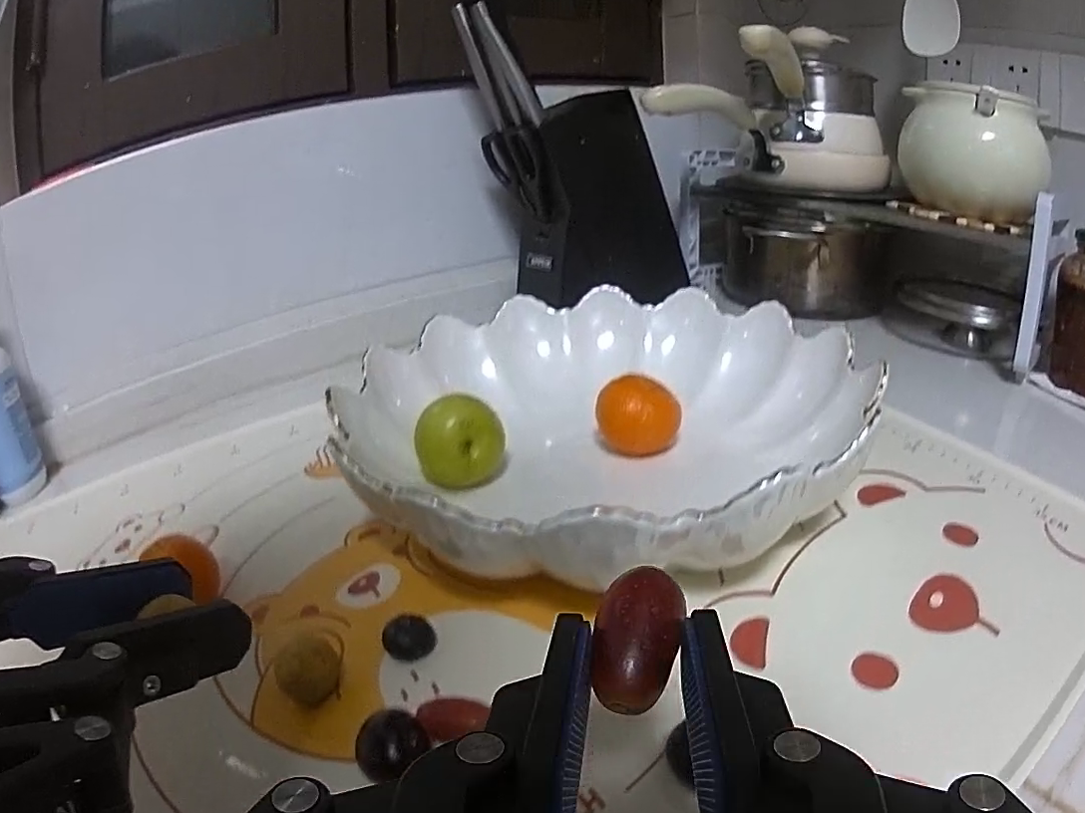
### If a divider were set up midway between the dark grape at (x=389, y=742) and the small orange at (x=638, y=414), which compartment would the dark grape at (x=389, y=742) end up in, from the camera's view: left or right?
left

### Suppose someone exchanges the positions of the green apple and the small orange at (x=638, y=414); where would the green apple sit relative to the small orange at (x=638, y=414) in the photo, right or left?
right

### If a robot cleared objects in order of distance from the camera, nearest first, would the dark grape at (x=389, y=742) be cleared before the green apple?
yes

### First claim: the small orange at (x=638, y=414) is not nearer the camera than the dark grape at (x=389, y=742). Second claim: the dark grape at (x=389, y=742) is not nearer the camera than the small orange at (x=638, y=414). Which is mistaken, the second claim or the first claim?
the second claim

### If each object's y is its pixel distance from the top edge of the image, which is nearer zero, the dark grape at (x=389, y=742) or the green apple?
the green apple

